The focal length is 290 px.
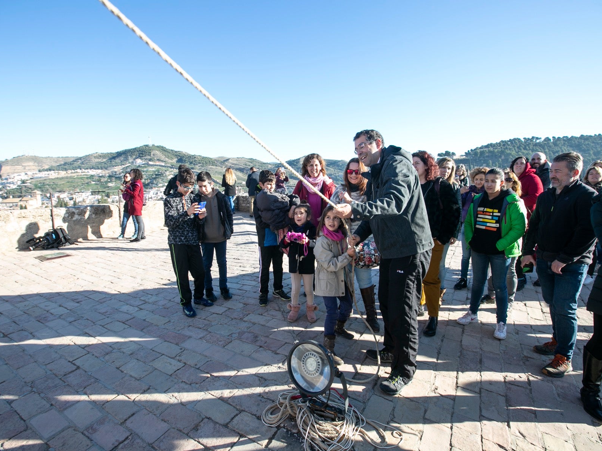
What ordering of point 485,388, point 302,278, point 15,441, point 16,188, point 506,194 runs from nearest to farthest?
point 15,441 < point 485,388 < point 506,194 < point 302,278 < point 16,188

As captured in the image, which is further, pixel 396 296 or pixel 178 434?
pixel 396 296

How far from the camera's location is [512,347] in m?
3.55

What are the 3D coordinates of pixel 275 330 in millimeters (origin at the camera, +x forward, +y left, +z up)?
(3907, 344, -1401)

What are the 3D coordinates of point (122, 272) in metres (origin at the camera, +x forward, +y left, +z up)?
(6.41, 3.94, -1.04)

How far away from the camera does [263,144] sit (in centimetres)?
197

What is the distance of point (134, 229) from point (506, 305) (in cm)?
988

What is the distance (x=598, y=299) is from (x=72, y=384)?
15.9 feet

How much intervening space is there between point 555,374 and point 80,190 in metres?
13.0

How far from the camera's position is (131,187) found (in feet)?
28.8

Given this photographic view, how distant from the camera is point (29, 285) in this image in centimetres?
564

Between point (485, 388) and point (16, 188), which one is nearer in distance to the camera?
point (485, 388)

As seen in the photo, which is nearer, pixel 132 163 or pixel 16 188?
pixel 16 188

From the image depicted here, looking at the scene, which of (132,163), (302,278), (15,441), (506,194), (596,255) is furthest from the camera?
(132,163)

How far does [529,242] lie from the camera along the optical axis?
371 cm

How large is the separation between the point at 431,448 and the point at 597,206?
240 centimetres

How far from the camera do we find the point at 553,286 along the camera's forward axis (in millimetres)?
3279

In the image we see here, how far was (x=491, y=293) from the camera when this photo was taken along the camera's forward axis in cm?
497

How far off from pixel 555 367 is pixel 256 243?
293 inches

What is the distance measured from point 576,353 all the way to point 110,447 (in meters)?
4.79

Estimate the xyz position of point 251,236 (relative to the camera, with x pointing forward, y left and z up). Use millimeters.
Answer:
(10290, 1739, -375)

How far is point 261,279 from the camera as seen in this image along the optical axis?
4.70 m

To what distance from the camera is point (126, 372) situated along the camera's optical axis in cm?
307
